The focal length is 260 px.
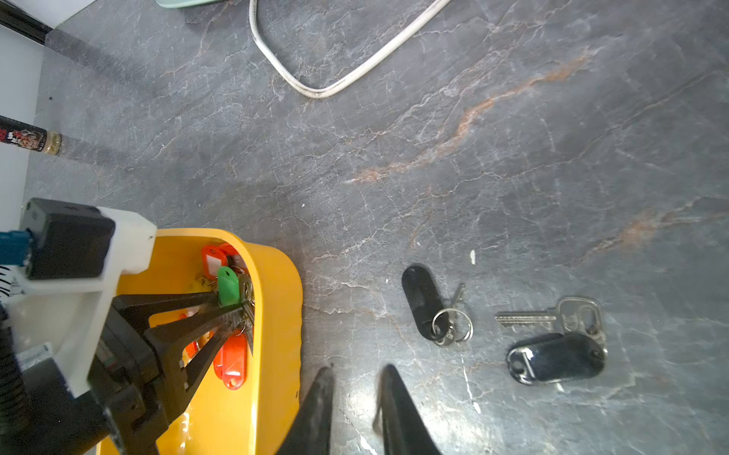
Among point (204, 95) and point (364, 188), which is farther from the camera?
point (204, 95)

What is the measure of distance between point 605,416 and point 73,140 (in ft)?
2.311

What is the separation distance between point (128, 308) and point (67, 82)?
52.6cm

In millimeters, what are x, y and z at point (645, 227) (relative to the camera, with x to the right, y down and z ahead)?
(160, 1, 141)

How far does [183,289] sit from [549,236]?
0.319 metres

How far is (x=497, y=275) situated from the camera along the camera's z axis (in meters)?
0.167

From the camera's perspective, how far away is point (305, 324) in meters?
0.219

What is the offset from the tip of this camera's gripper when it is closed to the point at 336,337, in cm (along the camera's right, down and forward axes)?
(-1.7, 3.3, 11.1)

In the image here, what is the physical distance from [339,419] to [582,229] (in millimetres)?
208

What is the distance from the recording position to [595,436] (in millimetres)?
141

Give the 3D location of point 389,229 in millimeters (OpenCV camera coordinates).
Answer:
(25, 2, 198)

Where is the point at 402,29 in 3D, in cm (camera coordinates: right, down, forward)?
(3.8, -15.1, 20.9)

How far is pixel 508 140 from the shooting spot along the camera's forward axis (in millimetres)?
172

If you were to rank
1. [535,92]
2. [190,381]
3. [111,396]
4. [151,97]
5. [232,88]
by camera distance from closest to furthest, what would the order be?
[111,396] < [535,92] < [190,381] < [232,88] < [151,97]

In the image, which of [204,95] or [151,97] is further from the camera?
[151,97]

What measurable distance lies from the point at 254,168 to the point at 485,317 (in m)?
0.235

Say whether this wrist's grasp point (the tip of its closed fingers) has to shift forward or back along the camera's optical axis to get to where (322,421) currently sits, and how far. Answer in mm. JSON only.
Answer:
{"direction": "back", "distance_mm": 26}

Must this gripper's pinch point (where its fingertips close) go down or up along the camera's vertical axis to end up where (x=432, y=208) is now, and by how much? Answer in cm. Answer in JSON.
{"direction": "up", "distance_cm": 6.3}

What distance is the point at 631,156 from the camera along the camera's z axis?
14.6 centimetres

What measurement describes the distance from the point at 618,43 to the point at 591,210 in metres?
0.096

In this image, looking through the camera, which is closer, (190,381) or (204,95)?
(190,381)

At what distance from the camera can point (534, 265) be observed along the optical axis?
0.524 ft

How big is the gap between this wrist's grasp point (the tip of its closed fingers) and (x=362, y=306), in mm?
106

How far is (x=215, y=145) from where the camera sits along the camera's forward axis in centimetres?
28.4

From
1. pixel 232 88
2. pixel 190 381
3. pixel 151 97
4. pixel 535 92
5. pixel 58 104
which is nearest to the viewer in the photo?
pixel 535 92

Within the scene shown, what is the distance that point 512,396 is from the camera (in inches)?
6.22

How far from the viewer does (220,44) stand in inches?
11.67
